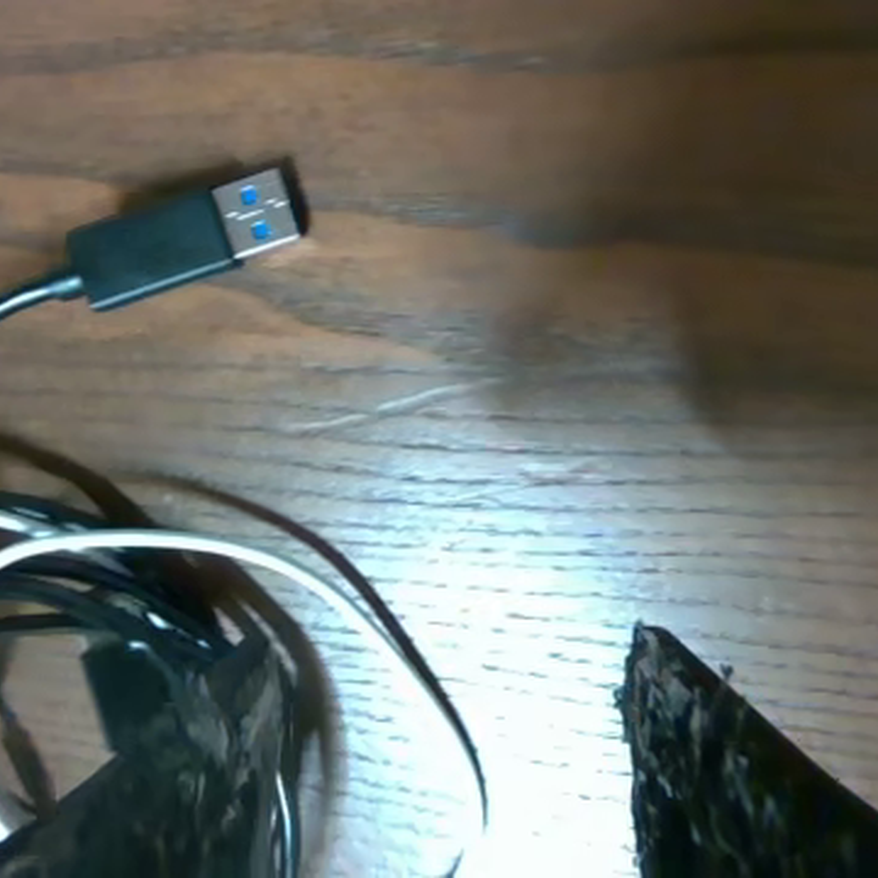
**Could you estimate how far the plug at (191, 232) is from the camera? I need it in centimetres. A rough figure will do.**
Around 14 centimetres.

